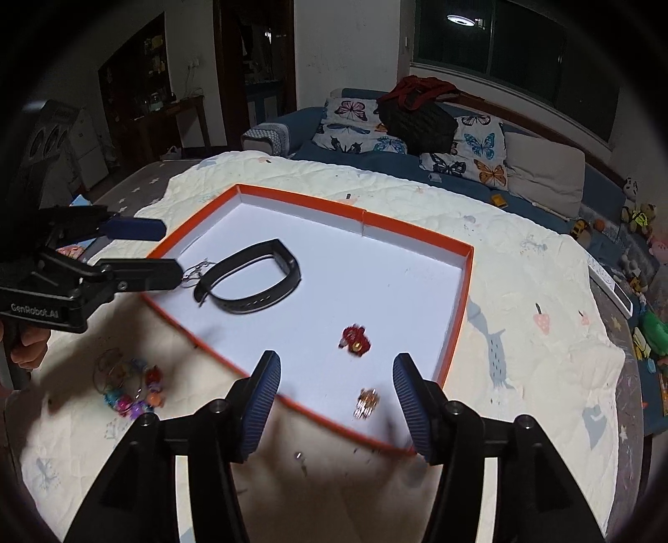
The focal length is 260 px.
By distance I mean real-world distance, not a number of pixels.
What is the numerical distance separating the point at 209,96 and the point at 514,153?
2.68m

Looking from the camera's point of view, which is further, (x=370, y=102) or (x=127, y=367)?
(x=370, y=102)

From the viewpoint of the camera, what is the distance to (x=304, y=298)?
21.7cm

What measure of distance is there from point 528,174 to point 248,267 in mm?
1671

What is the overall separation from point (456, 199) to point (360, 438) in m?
0.35

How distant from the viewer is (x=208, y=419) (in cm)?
6.7

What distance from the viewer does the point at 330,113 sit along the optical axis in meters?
1.40

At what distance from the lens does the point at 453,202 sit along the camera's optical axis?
13.11 inches

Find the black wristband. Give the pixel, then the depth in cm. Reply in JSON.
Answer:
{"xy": [250, 282], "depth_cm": 23.0}

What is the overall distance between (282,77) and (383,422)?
3.87m

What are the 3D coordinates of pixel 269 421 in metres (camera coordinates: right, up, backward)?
(-0.044, -0.089, -0.150)

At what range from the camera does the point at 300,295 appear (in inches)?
8.60

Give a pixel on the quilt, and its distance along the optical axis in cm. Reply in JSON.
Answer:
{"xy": [521, 292], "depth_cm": 22.2}

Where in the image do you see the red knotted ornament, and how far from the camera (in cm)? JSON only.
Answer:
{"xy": [355, 339], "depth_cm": 18.2}

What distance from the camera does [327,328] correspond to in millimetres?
197

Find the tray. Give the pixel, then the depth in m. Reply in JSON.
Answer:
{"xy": [459, 309], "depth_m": 0.182}

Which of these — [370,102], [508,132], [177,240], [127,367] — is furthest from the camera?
[370,102]

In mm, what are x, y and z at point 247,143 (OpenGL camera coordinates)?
(-464, 765, -1143)

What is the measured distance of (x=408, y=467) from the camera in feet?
0.42

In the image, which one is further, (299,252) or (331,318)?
(299,252)

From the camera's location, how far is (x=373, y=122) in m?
1.34
